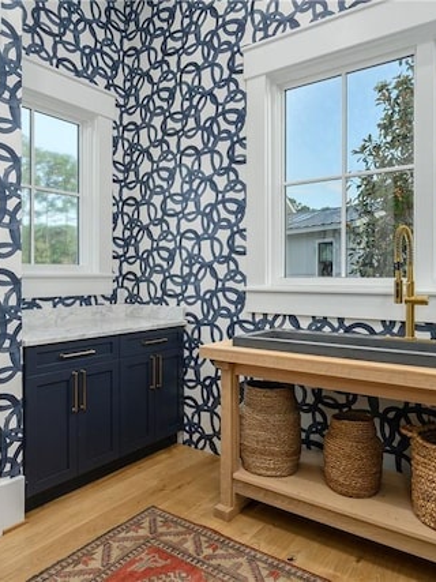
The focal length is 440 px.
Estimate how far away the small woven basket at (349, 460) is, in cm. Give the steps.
Endpoints: (353, 410), (353, 498)
Real size ≈ 38.4 cm
Size in the image = 498 − 410 = 88 px
Distance from the camera = focal length × real size ÷ size in the image = 440 × 38.4 ÷ 88 = 192.0 cm
